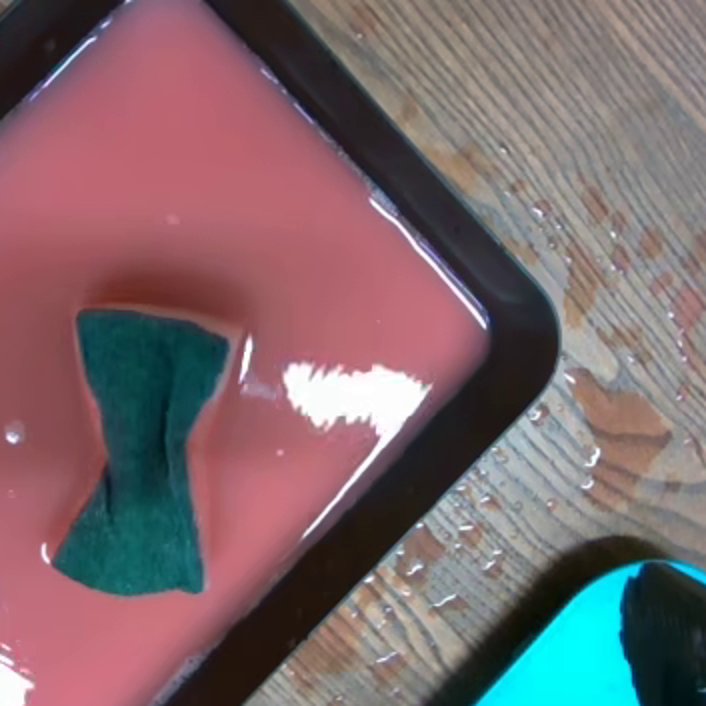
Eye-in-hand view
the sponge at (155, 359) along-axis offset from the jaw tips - 104 mm
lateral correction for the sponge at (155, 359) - left
